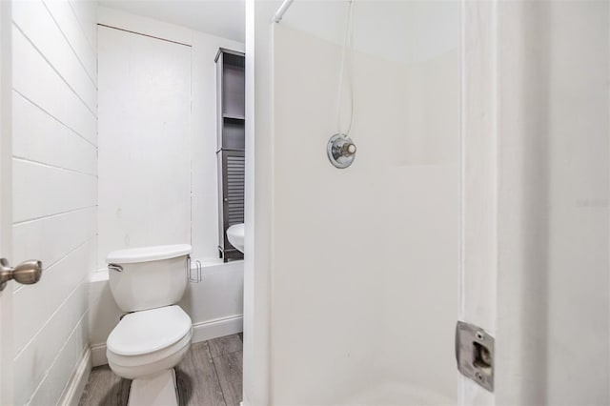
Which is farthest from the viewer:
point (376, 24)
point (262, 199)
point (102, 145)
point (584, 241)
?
point (102, 145)

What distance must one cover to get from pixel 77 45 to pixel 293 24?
4.09 feet

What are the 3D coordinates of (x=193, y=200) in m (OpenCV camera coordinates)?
(-0.92, -0.02, 2.15)

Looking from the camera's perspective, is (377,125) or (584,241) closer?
(584,241)

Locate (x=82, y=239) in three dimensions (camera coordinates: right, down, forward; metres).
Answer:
(-1.32, 0.22, 1.56)

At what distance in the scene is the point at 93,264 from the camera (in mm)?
1820

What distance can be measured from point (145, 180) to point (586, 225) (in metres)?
2.30

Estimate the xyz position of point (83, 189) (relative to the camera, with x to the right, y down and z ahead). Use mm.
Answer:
(-1335, -83, 1582)

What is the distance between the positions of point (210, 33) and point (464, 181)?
2.50 meters

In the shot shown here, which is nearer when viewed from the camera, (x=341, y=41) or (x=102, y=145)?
(x=341, y=41)

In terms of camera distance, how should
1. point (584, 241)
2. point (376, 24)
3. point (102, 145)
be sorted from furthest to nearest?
point (102, 145) > point (376, 24) > point (584, 241)

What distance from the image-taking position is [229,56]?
2080 mm

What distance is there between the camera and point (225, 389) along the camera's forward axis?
158 centimetres

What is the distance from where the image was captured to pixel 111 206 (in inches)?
75.1

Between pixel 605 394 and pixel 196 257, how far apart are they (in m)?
2.25

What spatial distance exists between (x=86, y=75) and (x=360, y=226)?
188cm

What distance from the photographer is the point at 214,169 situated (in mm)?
2215

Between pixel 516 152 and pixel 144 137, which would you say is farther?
pixel 144 137

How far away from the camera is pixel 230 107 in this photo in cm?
216

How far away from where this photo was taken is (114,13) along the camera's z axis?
6.21 feet

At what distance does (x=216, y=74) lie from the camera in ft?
7.10

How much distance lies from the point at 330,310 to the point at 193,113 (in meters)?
1.83

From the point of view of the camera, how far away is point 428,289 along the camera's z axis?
4.51 feet
